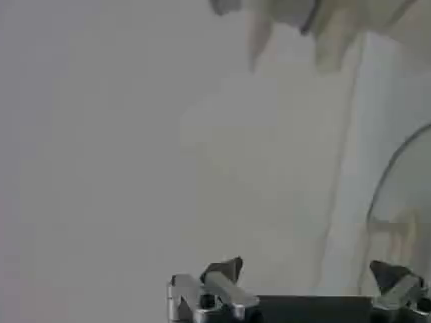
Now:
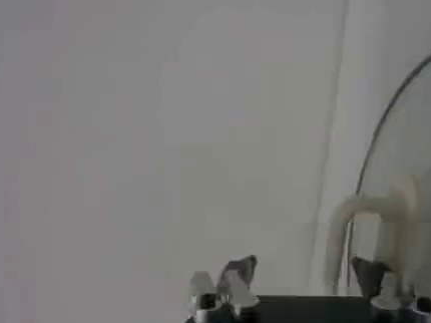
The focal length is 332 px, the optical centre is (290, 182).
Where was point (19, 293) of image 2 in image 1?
[78, 281]
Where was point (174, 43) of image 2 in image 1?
[223, 84]
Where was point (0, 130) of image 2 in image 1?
[79, 147]
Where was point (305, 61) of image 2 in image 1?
[325, 103]
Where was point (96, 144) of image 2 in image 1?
[154, 161]
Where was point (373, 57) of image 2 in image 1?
[381, 110]
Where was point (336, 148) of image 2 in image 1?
[347, 174]
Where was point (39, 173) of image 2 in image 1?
[106, 182]
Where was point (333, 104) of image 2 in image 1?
[345, 138]
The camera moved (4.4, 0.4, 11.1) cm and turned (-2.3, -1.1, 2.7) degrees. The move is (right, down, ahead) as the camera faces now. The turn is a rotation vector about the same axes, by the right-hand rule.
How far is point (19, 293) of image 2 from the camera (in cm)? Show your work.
Same point in image 1: (78, 281)
Lens distortion: small
Without the rotation = (78, 281) rotated by (2.3, 1.1, -2.7) degrees = (94, 275)
Shift in x = 94 - 19 = 75 px
Pixels from centre = 94 - 290 = -196 px
Depth = (focal length × move right - pixels from centre × move ahead) / shift = (332 × 4.4 - (-196) × 11.1) / 75 = (1460.8 - (-2175.6)) / 75 = 3636.4 / 75 = 48.5 cm
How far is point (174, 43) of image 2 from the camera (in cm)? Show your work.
Same point in image 1: (223, 84)
Lens distortion: small
Without the rotation = (223, 84) rotated by (2.3, 1.1, -2.7) degrees = (224, 73)
Shift in x = 224 - 174 = 50 px
Pixels from centre = 224 - 290 = -66 px
Depth = (focal length × move right - pixels from centre × move ahead) / shift = (332 × 4.4 - (-66) × 11.1) / 50 = (1460.8 - (-732.6)) / 50 = 2193.4 / 50 = 43.9 cm
